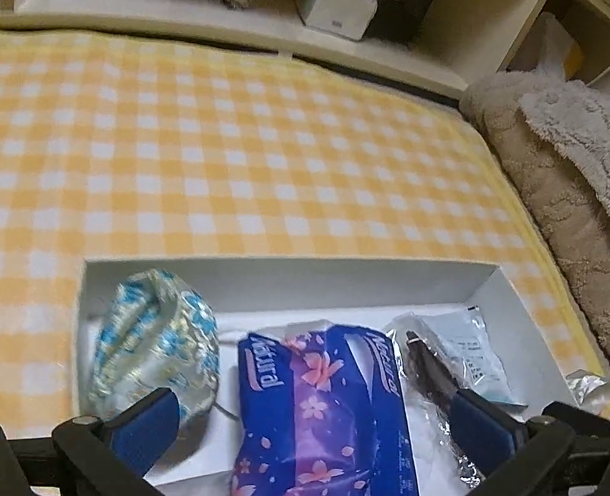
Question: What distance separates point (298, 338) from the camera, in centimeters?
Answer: Roughly 23.8 centimeters

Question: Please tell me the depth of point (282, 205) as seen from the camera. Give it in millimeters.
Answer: Roughly 383 millimeters

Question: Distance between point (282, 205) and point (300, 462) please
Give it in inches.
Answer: Roughly 9.2 inches

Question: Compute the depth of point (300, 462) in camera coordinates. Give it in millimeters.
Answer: Roughly 188 millimeters

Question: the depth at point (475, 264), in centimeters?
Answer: Roughly 35.4 centimeters

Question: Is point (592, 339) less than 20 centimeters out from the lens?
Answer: No

